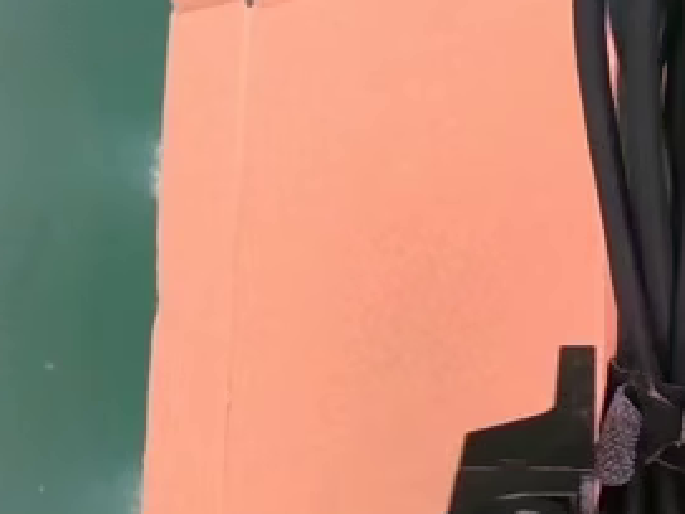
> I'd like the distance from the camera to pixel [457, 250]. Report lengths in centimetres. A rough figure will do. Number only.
34
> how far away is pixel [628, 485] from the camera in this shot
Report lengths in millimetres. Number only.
143
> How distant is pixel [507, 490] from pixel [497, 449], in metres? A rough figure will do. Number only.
0.01
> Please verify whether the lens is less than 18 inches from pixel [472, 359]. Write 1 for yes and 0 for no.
1
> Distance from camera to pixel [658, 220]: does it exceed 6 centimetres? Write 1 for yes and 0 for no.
1
